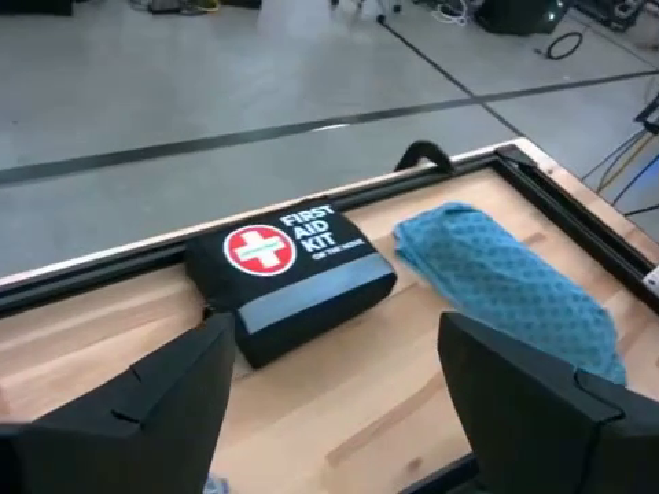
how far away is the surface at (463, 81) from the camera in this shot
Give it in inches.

approximately 131.8 inches

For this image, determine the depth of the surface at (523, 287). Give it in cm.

approximately 50.4 centimeters

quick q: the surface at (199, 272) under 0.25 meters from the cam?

no

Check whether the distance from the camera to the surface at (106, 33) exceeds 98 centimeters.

yes

